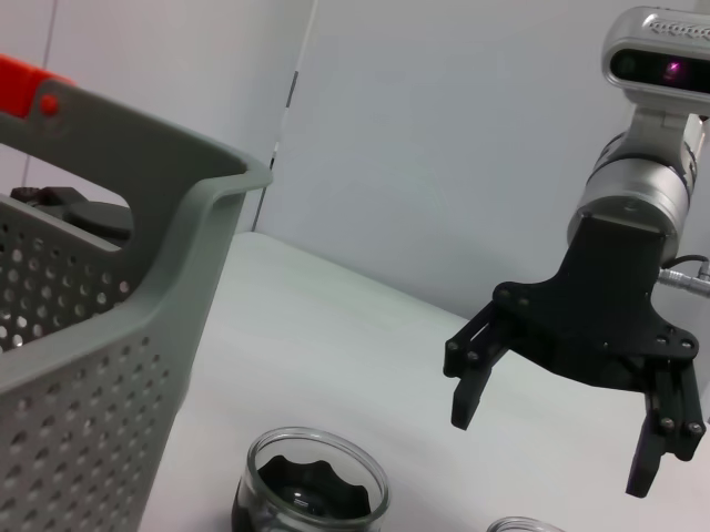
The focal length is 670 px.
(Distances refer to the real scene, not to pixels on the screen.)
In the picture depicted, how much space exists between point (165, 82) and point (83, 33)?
0.354ft

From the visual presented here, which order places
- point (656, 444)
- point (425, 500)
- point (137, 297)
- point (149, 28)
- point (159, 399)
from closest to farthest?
1. point (137, 297)
2. point (159, 399)
3. point (656, 444)
4. point (425, 500)
5. point (149, 28)

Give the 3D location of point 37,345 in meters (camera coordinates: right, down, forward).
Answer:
(-0.072, 0.017, 0.159)

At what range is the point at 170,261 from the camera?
0.20 meters

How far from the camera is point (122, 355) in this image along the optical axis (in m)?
0.20

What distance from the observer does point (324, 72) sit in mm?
789

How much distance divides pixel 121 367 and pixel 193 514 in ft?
0.58

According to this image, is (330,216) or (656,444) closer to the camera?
(656,444)

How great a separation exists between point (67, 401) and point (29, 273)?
0.16 m

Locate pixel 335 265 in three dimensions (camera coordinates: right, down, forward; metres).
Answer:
(-0.014, -0.006, 0.820)

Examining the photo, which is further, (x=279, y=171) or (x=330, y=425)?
(x=279, y=171)

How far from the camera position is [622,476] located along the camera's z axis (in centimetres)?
53.4

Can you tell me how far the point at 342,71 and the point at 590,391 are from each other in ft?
1.46

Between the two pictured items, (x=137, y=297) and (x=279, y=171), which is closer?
(x=137, y=297)

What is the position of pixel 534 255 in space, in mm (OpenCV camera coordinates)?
(213, -17, 774)

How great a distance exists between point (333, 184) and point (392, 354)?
0.27 meters

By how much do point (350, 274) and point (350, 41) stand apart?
0.27 m

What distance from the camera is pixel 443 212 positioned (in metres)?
0.79

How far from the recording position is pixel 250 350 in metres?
0.54

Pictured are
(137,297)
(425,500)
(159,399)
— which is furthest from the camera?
(425,500)

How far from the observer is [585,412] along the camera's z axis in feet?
2.07

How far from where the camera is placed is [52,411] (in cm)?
17.3

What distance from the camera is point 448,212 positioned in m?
0.79
